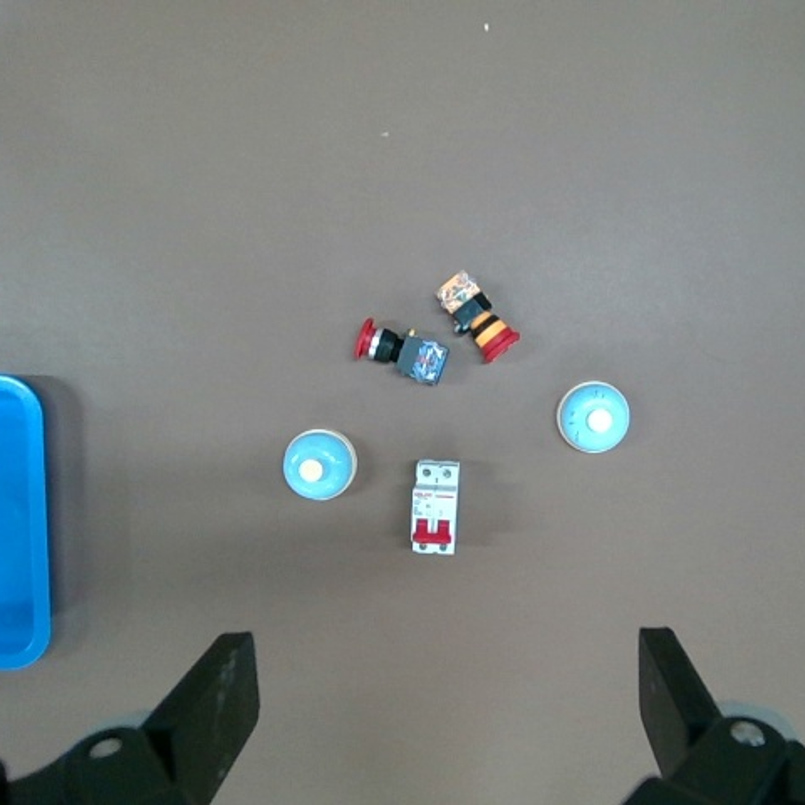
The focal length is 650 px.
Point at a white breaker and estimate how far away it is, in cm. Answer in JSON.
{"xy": [435, 508], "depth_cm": 53.0}
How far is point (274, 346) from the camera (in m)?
0.583
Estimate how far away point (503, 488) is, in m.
0.595
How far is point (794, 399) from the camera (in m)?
0.591
